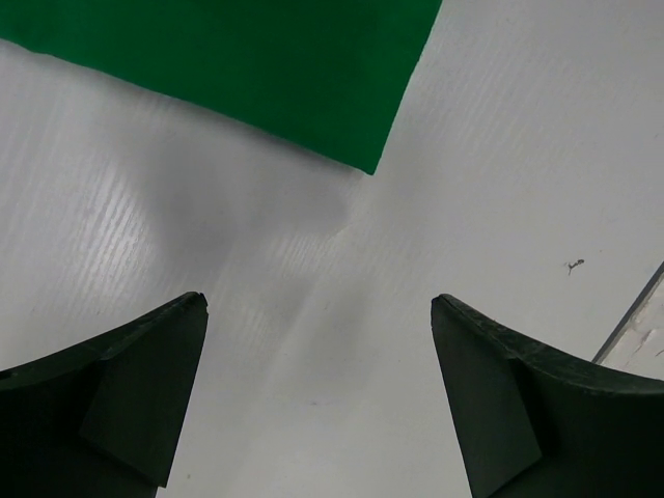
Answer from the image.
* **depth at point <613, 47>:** 20.8 cm
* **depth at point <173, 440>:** 12.1 cm
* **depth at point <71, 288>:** 17.4 cm
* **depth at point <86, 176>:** 16.0 cm
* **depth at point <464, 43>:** 18.5 cm
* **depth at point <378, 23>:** 16.5 cm
